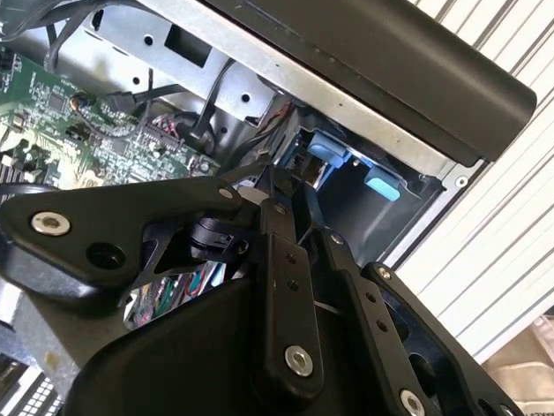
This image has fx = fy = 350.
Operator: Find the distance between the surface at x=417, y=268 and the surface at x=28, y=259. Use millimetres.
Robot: It's about 363 millimetres.
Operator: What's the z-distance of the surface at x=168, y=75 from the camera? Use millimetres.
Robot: 200 millimetres or so.
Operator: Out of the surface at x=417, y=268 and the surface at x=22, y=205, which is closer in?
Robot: The nearer one is the surface at x=22, y=205.
